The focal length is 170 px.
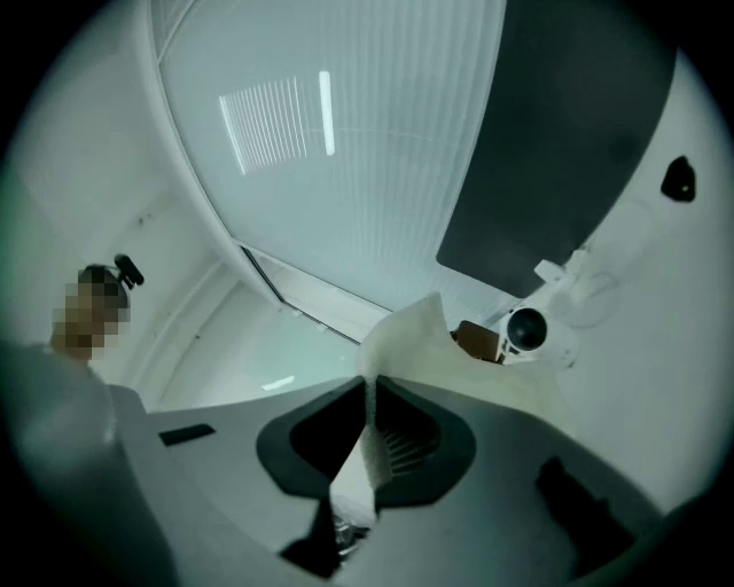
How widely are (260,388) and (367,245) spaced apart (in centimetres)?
185.9

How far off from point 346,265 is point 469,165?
53.0cm

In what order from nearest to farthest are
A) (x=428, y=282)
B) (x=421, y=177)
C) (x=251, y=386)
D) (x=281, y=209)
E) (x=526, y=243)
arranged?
(x=526, y=243)
(x=421, y=177)
(x=428, y=282)
(x=281, y=209)
(x=251, y=386)

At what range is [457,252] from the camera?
34.4 cm

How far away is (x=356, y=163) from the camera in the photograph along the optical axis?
33.6 centimetres

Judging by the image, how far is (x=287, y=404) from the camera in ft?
0.22

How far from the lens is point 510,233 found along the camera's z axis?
25.2 centimetres

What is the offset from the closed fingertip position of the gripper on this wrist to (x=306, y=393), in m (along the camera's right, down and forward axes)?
(-0.026, -0.001, -0.027)

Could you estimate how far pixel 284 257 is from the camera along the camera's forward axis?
894 mm

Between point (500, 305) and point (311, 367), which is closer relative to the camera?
point (500, 305)

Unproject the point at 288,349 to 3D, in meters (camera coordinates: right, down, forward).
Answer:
(-0.870, 0.583, 1.679)

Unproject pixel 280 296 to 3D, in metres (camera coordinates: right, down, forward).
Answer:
(-1.042, 0.030, 1.859)

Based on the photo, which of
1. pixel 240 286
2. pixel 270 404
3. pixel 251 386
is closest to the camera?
pixel 270 404

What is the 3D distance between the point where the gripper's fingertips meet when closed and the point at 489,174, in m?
0.32

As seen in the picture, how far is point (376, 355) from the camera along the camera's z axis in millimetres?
118

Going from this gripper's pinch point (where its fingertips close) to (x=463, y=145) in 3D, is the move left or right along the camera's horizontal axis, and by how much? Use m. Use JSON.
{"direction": "right", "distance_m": 0.164}

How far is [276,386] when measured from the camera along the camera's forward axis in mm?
1489

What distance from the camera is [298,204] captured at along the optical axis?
0.52 metres

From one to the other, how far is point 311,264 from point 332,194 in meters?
0.43

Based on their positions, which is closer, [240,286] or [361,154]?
[361,154]

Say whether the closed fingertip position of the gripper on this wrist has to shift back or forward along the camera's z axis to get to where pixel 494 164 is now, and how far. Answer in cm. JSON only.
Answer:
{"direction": "forward", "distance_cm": 8.2}

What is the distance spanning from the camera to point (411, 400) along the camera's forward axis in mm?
76

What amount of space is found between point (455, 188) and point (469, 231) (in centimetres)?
8.8

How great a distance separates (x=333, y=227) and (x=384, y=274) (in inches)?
9.27

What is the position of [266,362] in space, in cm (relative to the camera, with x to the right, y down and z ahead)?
(-111.4, 73.8, 161.7)

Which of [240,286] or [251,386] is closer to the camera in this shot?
[251,386]

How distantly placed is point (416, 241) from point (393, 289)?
9.57 inches
